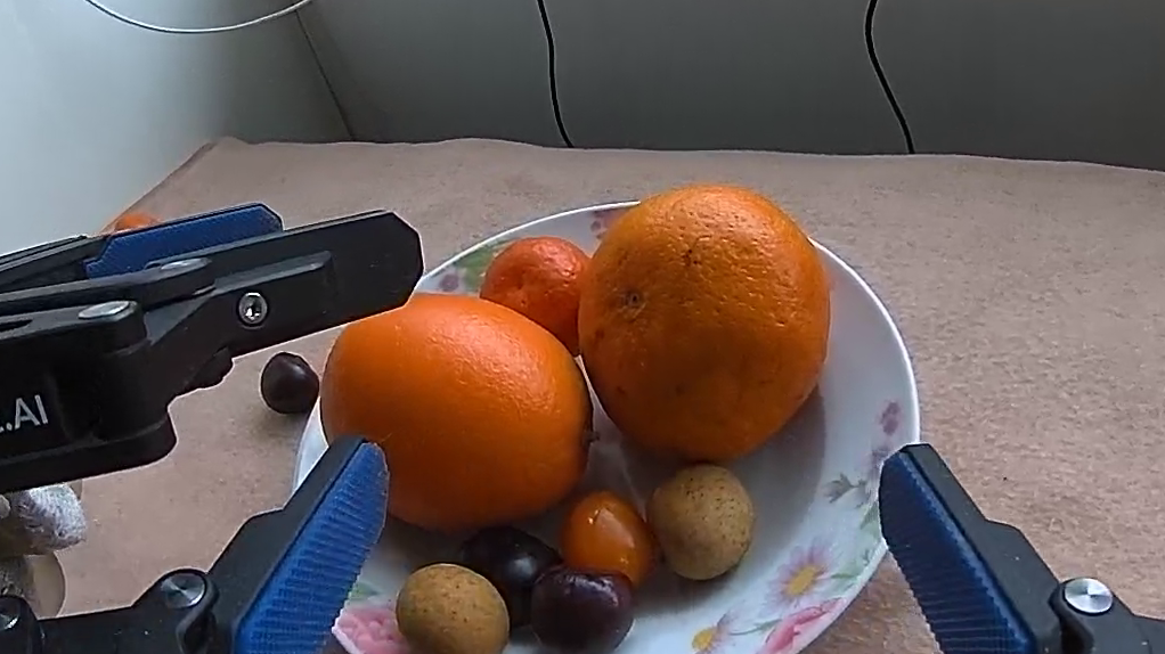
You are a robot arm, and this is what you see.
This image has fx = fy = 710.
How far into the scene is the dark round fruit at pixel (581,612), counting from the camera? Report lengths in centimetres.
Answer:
14.0 cm
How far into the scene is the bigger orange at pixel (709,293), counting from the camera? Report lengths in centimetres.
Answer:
16.3 cm
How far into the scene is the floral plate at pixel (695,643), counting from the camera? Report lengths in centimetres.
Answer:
14.0 cm
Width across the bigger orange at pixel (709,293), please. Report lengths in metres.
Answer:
0.064 m
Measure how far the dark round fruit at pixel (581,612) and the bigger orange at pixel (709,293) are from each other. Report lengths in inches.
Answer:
3.1 in
